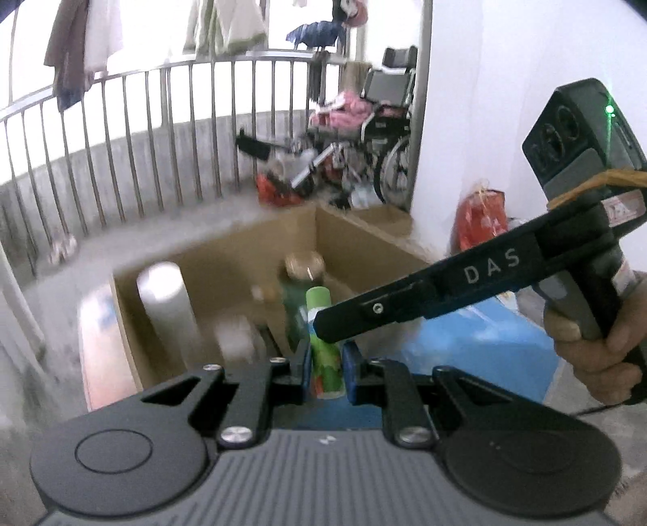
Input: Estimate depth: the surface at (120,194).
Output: 5.5 ft
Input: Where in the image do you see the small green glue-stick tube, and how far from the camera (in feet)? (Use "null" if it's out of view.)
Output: (324,344), 0.4 ft
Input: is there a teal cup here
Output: no
